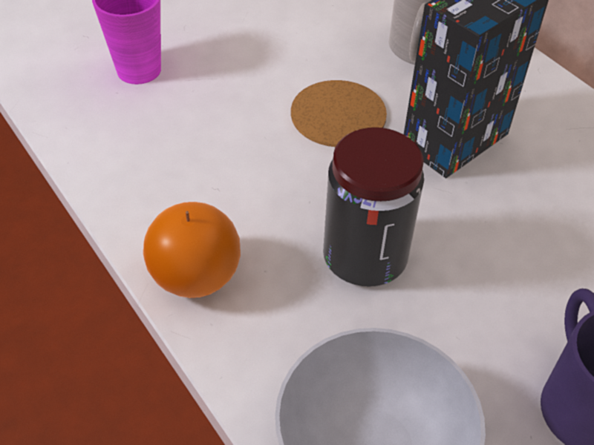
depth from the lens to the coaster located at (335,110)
About 0.812 m.

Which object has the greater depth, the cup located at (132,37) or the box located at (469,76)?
The cup.

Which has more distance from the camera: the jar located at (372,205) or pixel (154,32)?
Pixel (154,32).

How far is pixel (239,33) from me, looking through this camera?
About 0.901 m.

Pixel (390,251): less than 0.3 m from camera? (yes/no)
No.

